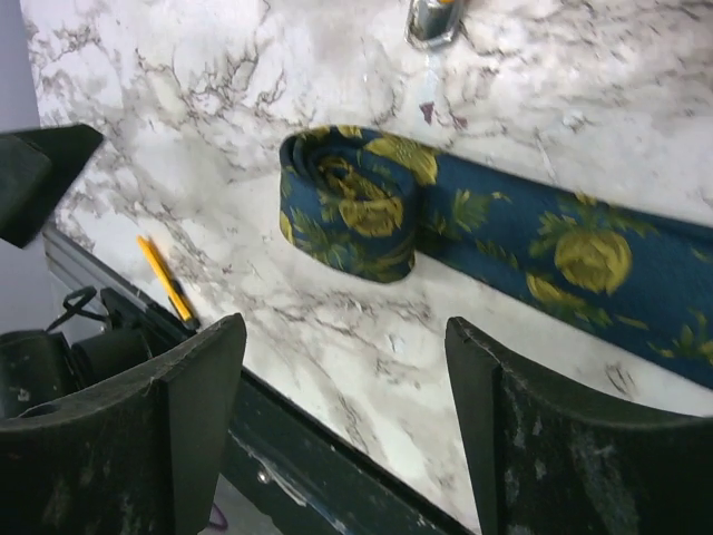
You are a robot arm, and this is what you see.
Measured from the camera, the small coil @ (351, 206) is 17.0 centimeters away.
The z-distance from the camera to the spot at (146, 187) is 37.8 centimeters.
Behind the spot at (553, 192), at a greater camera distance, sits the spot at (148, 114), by 18.5 centimeters.
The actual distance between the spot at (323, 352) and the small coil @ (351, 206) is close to 13.6 centimeters.
